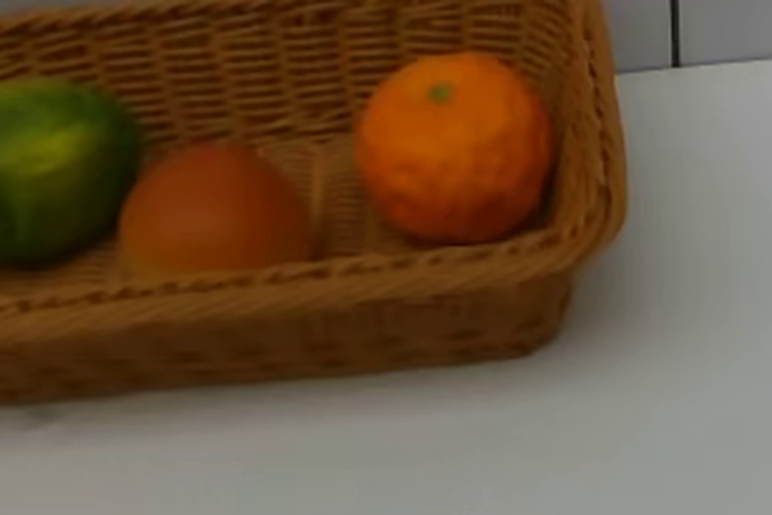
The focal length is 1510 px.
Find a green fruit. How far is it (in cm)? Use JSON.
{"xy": [28, 167], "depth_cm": 57.1}
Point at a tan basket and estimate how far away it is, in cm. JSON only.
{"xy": [272, 71], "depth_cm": 65.9}
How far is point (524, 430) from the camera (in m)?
0.548
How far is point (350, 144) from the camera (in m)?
0.669
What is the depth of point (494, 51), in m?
0.662
